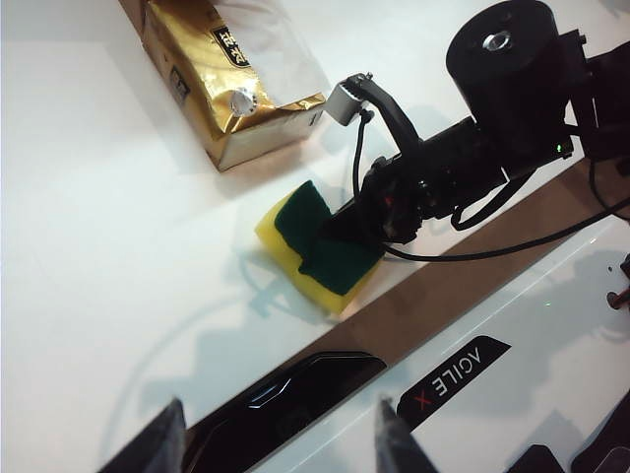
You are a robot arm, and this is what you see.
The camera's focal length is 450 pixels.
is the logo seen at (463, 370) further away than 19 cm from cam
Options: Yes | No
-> Yes
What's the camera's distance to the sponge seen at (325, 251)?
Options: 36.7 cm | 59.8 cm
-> 36.7 cm
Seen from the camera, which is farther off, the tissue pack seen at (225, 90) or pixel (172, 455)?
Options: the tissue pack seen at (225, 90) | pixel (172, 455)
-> the tissue pack seen at (225, 90)
